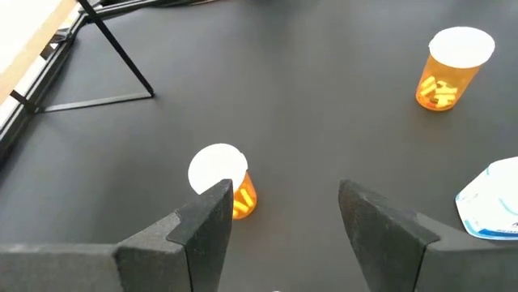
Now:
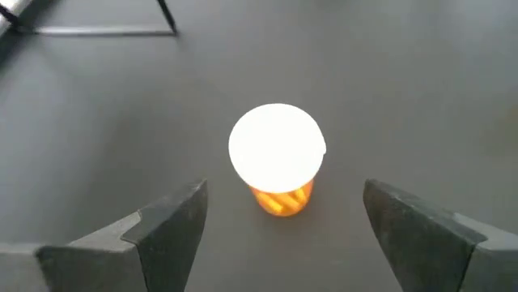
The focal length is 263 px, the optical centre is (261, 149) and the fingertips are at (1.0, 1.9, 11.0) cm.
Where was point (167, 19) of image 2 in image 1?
[145, 87]
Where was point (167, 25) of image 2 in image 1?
[146, 91]
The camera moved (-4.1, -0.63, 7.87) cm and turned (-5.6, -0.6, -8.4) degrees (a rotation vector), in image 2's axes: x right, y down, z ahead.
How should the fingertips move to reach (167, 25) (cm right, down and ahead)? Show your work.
Match in image 1: (146, 91)
Lens distortion: small
Without the rotation = (146, 91) rotated by (5.6, 0.6, 8.4) degrees = (158, 47)
Disparity in y = 47 - 25 = 22 px
Pixels from centre = 47 - 149 = -102 px
Depth = (focal length * move down - pixels from centre * move ahead) / disparity = (263 * (-0.63) - (-102) * 7.87) / 22 = (-165.69 - (-802.74)) / 22 = 637.05 / 22 = 29.0 cm
Right of the camera = (x - centre x) * depth / focal length = (167 - 261) * 29.0 / 263 = -10.4 cm
Down from the camera = (y - centre y) * depth / focal length = (25 - 149) * 29.0 / 263 = -13.7 cm
Offset = (right, down, depth) - fingertips = (-10.4, -13.7, 29.0) - (1.0, 1.9, 11.0) = (-11.4, -15.6, 18.0) cm
Is that point where the fingertips would close? no
